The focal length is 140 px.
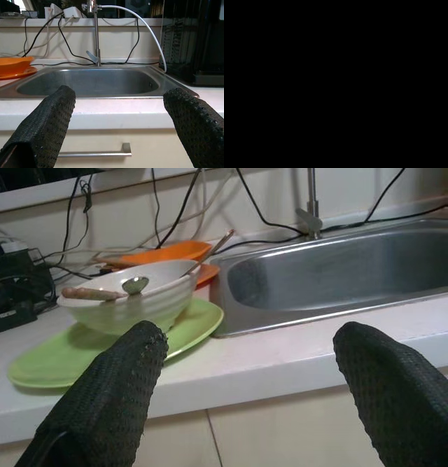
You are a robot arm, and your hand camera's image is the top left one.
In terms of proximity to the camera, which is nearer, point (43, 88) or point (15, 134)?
point (15, 134)

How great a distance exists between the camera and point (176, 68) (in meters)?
0.506

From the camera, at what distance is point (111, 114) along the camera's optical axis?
26.0cm

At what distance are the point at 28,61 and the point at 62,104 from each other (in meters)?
0.574

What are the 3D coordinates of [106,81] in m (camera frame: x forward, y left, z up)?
(0.717, 0.026, 0.003)

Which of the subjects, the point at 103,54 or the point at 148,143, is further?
the point at 103,54

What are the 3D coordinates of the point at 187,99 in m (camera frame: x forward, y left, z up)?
(0.080, -0.044, -0.010)

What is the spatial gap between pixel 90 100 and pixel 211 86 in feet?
1.161

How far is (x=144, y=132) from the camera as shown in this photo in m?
0.278

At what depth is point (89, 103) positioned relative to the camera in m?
0.301

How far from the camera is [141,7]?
74.0 cm

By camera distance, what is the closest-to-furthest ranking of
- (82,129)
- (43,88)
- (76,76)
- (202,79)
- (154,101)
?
(82,129), (154,101), (202,79), (43,88), (76,76)

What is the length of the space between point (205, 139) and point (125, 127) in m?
0.211

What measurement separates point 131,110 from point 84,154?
5.18 inches

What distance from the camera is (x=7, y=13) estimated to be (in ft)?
2.161

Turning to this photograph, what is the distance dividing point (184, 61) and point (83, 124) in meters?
0.375

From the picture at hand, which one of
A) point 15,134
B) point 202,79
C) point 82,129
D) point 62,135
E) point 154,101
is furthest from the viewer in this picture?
point 202,79

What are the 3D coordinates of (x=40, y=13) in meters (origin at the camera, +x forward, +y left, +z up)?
(0.749, 0.383, 0.371)

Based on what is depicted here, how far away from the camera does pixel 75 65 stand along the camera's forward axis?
0.783 m

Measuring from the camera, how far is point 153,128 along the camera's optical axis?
26.4 cm

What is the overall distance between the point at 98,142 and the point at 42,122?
25.1 centimetres

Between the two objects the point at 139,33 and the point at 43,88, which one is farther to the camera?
the point at 139,33

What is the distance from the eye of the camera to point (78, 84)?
716 mm
